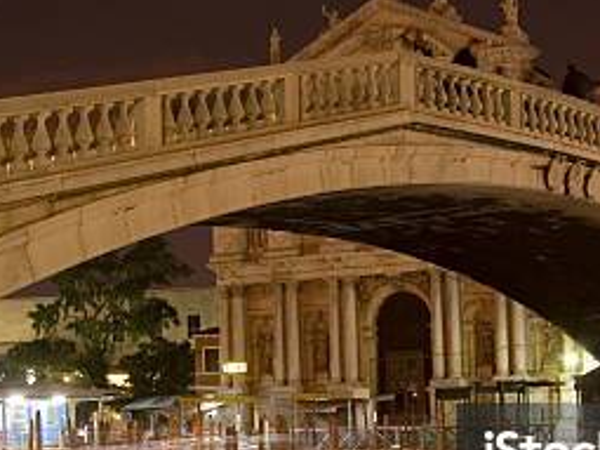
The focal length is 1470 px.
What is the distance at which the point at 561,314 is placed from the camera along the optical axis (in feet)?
95.5

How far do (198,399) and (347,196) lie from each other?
35.0 meters

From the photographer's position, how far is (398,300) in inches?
2500

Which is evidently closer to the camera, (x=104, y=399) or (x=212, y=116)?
(x=212, y=116)

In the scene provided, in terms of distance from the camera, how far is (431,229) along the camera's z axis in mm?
22923

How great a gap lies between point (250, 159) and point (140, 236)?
2.07 metres

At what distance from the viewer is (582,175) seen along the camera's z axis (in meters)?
21.1

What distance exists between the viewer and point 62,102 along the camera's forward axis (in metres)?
14.4

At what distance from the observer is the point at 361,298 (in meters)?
63.4

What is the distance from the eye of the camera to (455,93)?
19396 mm

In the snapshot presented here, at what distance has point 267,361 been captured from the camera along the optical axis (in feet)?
218

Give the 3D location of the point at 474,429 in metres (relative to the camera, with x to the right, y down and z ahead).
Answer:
(4.92, 5.77, 41.24)

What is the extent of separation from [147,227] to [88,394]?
114ft

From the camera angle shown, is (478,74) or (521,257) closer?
(478,74)

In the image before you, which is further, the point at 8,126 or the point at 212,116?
the point at 8,126

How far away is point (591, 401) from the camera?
39030 millimetres

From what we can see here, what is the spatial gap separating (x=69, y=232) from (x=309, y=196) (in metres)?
4.00

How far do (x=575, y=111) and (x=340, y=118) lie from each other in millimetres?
5485

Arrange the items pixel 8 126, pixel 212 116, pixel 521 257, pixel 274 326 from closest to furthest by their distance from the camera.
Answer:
pixel 212 116, pixel 8 126, pixel 521 257, pixel 274 326

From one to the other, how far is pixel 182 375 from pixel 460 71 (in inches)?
1735

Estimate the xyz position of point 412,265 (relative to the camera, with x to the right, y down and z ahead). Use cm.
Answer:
(475, 168, 6184)

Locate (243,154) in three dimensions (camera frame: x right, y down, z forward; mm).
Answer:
(-620, -774, 16290)

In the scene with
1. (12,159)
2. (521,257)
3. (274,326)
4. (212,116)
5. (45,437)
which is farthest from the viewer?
(274,326)
